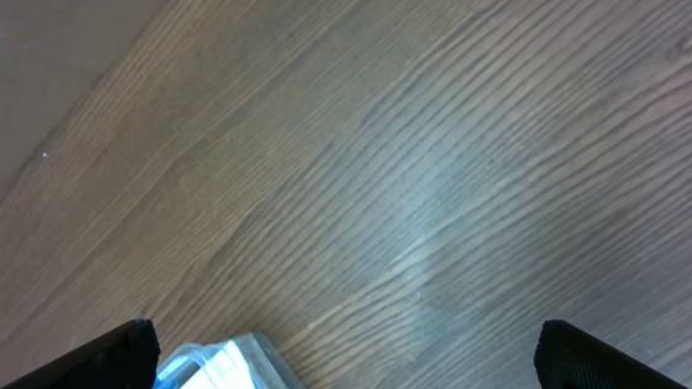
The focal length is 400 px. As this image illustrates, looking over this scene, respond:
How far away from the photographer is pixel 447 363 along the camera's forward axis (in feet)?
1.060

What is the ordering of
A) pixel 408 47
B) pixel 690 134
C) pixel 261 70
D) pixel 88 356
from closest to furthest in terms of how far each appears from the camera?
pixel 88 356 → pixel 690 134 → pixel 408 47 → pixel 261 70

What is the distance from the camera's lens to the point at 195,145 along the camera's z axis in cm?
41.6

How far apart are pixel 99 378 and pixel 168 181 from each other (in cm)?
38.1

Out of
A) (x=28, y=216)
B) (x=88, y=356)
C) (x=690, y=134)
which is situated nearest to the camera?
(x=88, y=356)

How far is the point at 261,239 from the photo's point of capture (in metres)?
0.384

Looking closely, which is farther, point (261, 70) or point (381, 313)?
point (261, 70)

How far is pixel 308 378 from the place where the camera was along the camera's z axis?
360mm

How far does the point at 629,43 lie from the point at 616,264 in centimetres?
16.3

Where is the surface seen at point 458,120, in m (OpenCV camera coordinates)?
(0.093, -0.062, 0.332)

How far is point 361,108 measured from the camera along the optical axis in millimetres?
359

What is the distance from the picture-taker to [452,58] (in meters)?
0.336

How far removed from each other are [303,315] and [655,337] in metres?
0.271

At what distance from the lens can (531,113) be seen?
315 mm

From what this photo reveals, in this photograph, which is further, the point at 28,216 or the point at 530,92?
the point at 28,216

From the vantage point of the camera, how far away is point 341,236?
0.358m

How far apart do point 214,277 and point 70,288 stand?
20.2 cm

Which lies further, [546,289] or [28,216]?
[28,216]

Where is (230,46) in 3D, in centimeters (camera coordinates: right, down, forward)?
(-11.8, -15.3, 40.8)

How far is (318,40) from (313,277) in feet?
0.730

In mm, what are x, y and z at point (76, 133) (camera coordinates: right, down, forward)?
(-323, -73, 472)

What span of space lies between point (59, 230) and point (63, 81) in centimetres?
17.5

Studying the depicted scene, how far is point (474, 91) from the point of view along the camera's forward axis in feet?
1.080
